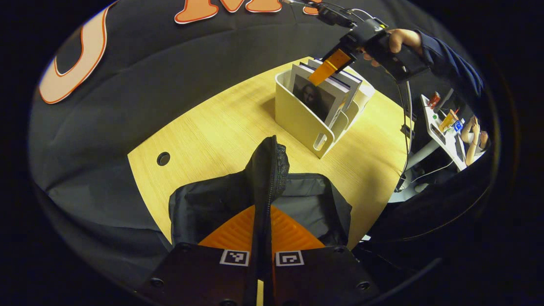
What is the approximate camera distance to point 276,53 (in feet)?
1.964

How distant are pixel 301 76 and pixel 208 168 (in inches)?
15.58

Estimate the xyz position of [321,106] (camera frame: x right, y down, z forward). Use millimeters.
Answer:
(129, -133, 376)

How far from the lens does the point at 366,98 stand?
0.482 m

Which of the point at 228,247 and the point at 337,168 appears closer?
the point at 228,247

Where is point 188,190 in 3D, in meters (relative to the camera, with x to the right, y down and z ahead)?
(-0.208, 0.111, 0.345)

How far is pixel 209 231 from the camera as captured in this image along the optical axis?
0.305 metres

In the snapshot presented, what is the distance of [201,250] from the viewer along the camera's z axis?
64mm

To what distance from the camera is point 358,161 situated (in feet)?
1.601

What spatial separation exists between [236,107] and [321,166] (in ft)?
1.289

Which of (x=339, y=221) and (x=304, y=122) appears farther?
(x=304, y=122)

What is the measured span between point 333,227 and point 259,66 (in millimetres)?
757

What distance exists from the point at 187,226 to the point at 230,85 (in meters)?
0.623

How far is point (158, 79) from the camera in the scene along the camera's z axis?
1.042 feet

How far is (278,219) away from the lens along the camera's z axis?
0.373ft

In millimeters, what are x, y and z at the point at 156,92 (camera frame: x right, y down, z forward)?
(-353, -209, 353)

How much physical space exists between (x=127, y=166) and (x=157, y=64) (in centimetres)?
46.8

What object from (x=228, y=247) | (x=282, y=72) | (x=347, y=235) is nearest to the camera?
(x=228, y=247)

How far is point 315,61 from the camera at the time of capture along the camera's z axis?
0.367 meters

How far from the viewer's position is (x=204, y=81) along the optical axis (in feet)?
1.564

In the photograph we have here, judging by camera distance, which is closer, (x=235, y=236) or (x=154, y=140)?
(x=235, y=236)

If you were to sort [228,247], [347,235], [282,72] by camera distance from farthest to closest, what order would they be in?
[282,72] > [347,235] > [228,247]

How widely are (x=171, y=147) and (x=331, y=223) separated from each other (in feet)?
1.868
